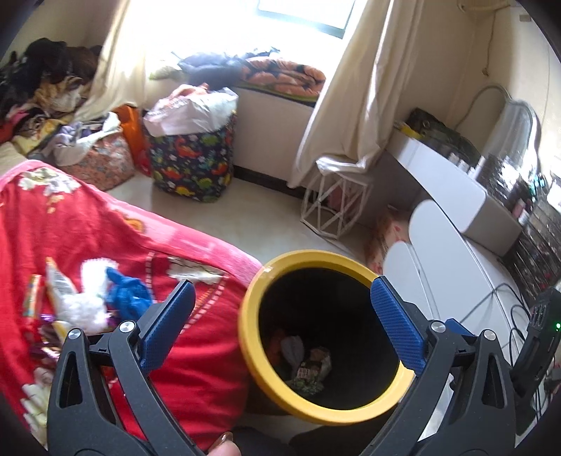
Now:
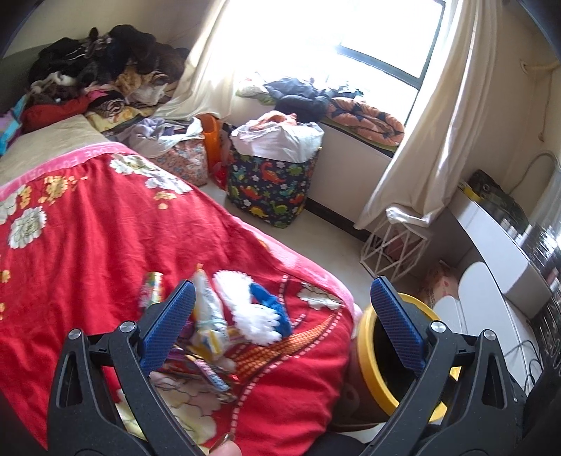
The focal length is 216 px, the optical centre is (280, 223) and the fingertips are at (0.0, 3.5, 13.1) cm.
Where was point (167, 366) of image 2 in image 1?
[45, 360]
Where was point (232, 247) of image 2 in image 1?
[102, 233]
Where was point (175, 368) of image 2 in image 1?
[51, 362]
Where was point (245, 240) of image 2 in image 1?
[111, 223]
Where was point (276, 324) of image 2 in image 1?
[104, 309]
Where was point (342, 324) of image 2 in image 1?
[225, 300]
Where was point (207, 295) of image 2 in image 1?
[60, 287]
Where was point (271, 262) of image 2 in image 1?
[137, 241]
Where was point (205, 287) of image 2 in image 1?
[57, 279]
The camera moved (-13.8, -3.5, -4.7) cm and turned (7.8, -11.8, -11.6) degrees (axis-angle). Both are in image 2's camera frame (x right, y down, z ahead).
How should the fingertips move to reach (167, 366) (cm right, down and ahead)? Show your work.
In image 1: (45, 360)
Lens distortion: too large to triangulate
Depth ~ 15.7 cm
Right of the camera ~ -11.2 cm
Down from the camera ~ 14.1 cm
Offset = (right, down, depth) - fingertips = (-11.2, 14.1, 15.7) - (0.0, 3.5, 13.1) = (-11.2, 10.6, 2.6) cm
Would closing now pinch that exact spot? no
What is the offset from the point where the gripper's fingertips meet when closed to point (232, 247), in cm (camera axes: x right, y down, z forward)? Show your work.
In image 1: (102, 233)
Lens distortion: too large to triangulate
Depth ~ 33.5 cm
Right of the camera = (x - centre x) * depth / focal length = (232 - 280) * 33.5 / 216 = -7.4 cm
Down from the camera = (y - centre y) * depth / focal length = (247 - 223) * 33.5 / 216 = 3.7 cm
Offset = (right, down, depth) - fingertips = (-7.4, 3.7, 33.5) - (0.0, 3.5, 13.1) = (-7.4, 0.2, 20.4) cm
Would closing now pinch that exact spot? no
